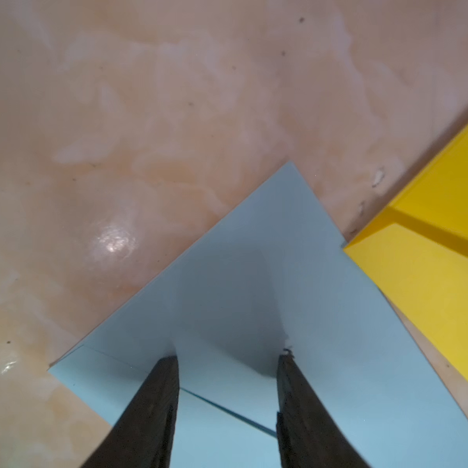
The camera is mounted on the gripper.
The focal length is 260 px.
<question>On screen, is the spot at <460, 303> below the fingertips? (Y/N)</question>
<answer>N.</answer>
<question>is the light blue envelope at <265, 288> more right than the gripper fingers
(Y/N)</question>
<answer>Y.</answer>
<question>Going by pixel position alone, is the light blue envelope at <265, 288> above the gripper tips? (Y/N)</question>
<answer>Y.</answer>
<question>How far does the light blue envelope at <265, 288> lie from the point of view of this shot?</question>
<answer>About 9.0 cm.</answer>
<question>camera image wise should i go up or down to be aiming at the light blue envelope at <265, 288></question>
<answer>Up.</answer>
